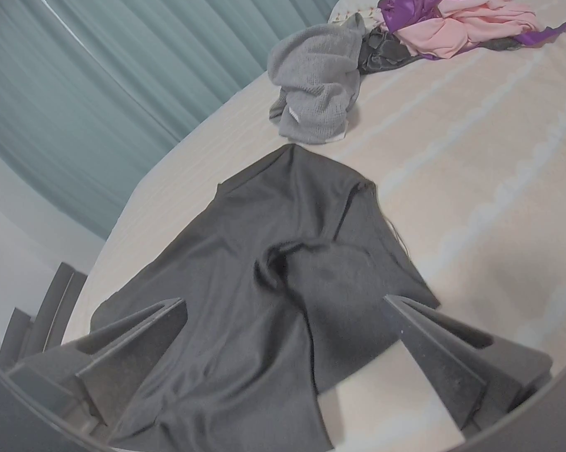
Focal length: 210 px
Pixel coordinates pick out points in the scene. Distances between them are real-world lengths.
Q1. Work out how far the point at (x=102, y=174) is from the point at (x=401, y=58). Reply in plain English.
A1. The point at (x=401, y=58) lies at a distance from the point at (x=102, y=174) of about 214.6 cm.

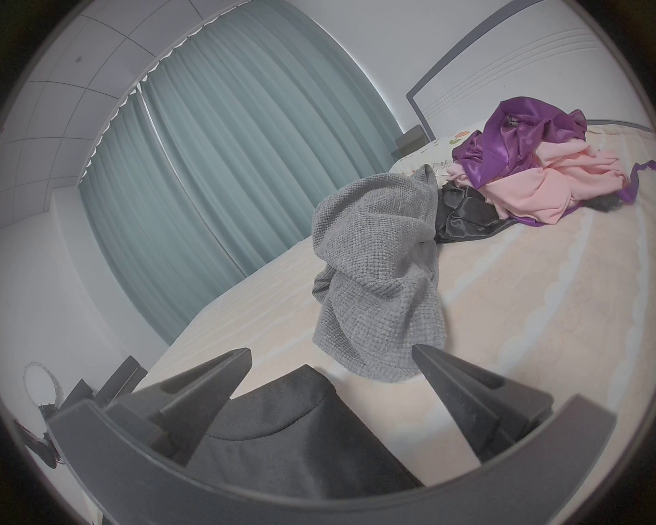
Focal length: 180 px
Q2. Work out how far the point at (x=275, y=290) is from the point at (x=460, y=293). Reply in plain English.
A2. The point at (x=460, y=293) lies at a distance from the point at (x=275, y=290) of about 42.5 cm.

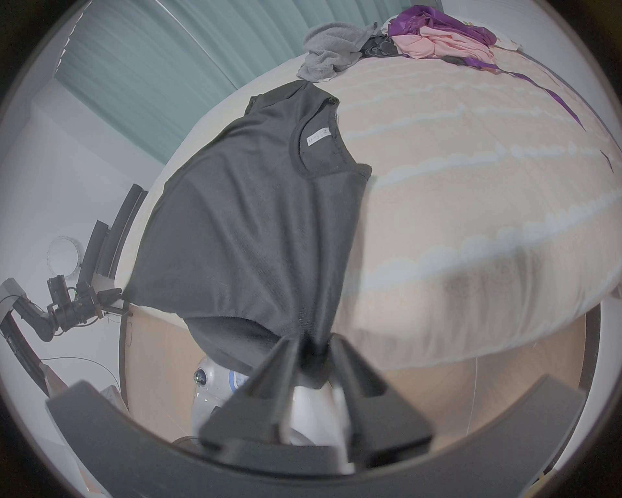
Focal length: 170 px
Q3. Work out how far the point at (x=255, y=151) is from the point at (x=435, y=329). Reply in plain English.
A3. The point at (x=435, y=329) lies at a distance from the point at (x=255, y=151) of about 35.0 cm.

